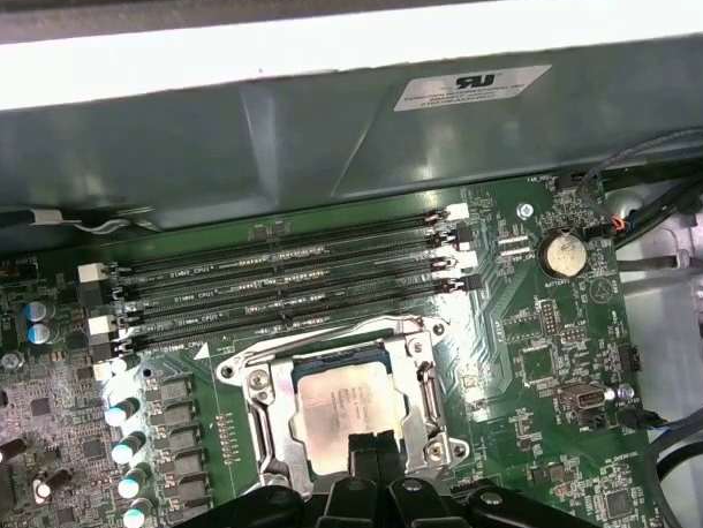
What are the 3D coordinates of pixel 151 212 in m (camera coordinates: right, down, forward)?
(-0.077, -0.020, 0.176)

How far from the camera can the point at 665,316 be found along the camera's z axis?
0.242 m

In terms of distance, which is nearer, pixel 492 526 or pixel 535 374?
pixel 492 526

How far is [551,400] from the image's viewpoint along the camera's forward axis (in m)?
0.214

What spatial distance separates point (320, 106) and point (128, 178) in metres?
0.065

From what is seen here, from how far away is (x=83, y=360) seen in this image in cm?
18.3

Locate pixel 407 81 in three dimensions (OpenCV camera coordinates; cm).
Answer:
(1.1, -3.5, 8.8)

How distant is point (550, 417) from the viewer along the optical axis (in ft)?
0.700

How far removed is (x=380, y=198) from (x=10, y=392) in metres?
0.171

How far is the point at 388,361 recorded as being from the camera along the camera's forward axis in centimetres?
19.7

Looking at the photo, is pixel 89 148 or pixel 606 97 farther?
pixel 606 97

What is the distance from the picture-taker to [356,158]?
13.9 cm

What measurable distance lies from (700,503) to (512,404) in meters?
0.127

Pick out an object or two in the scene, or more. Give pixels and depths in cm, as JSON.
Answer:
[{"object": "green motherboard", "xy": [534, 339], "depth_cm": 21.4}, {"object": "thin grey metal cpu cover", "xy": [271, 424], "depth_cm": 18.8}]

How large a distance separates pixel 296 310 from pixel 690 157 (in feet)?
0.754

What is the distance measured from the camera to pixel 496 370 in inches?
8.28

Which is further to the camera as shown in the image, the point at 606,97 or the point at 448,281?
the point at 448,281

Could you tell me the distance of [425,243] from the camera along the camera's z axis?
204 mm
